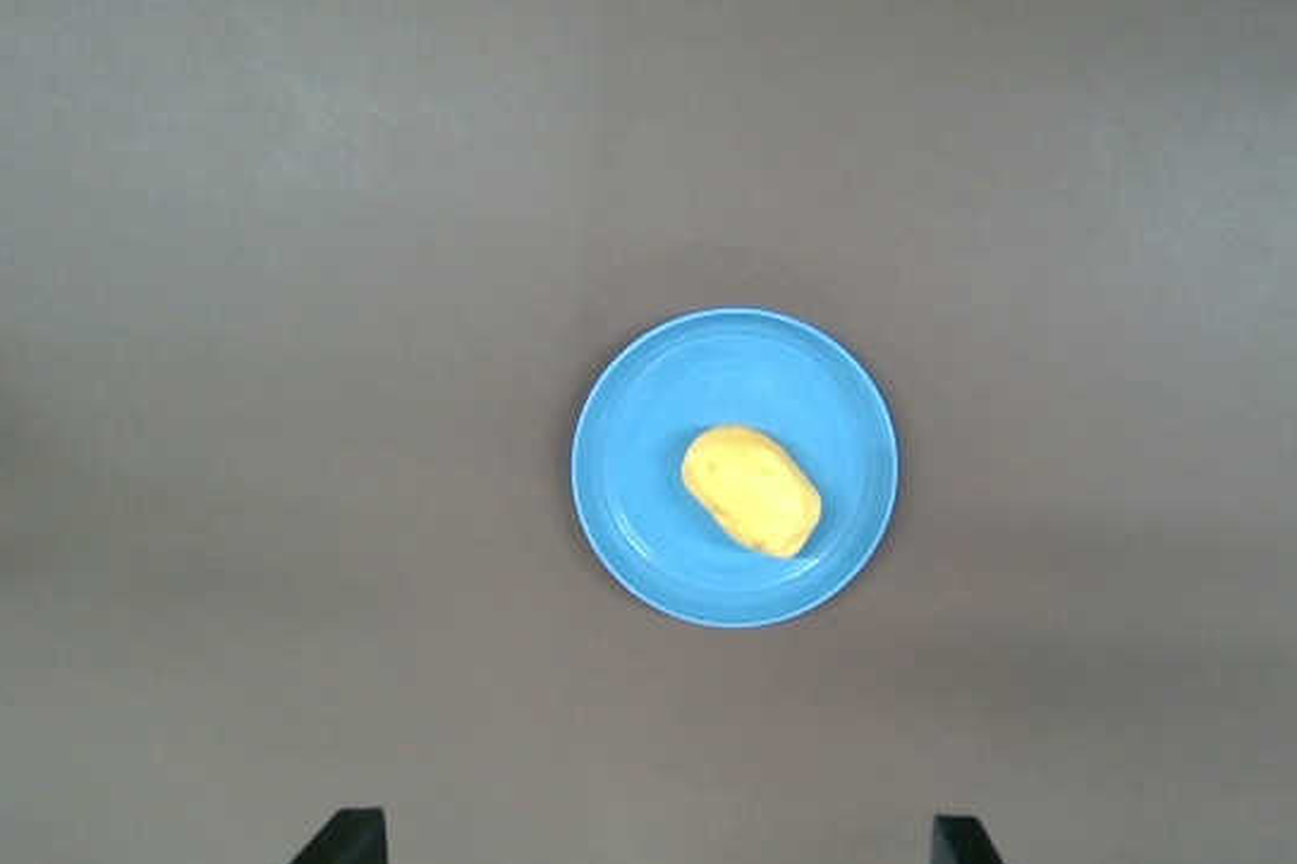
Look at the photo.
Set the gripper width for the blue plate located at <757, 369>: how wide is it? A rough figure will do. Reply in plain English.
The estimated width of the blue plate located at <757, 369> is 20 centimeters.
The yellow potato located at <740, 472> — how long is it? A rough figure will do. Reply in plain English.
The actual length of the yellow potato located at <740, 472> is close to 9 centimeters.
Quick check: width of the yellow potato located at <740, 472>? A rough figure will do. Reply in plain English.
Side to side, the width of the yellow potato located at <740, 472> is about 6 centimeters.
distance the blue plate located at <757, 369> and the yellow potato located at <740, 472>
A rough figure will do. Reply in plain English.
distance from the blue plate located at <757, 369> to the yellow potato located at <740, 472> is roughly 7 centimeters
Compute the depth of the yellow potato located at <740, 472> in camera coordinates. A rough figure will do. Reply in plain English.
The depth at the yellow potato located at <740, 472> is 54 centimeters.
